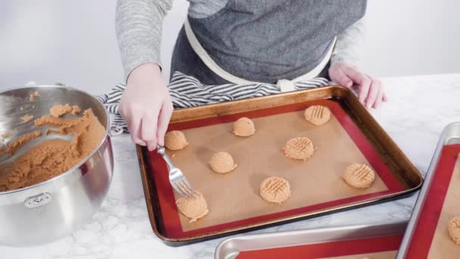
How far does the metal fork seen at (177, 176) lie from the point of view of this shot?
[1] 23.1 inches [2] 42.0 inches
2
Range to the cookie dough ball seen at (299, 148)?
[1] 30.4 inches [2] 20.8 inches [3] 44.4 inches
3
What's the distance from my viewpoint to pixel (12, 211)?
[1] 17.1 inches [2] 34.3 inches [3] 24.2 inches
2
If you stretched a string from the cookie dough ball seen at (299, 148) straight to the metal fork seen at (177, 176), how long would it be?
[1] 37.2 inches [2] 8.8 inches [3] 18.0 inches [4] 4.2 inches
2
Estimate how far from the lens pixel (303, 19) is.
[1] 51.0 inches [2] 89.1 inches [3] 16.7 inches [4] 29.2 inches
1
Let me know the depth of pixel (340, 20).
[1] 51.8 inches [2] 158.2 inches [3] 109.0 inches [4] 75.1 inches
1
